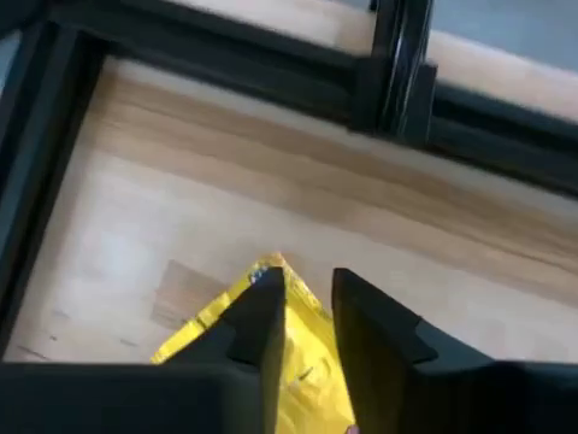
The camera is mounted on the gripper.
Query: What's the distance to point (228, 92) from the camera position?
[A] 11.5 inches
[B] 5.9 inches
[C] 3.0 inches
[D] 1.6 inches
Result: B
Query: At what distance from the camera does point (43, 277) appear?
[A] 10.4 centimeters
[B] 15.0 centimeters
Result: B
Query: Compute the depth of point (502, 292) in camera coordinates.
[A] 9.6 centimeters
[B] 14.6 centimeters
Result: B
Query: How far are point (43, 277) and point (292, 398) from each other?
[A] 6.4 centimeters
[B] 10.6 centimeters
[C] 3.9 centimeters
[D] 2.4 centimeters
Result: B
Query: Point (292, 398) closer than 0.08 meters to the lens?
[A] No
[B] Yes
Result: A
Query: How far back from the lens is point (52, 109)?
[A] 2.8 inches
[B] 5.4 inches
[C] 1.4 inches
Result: B
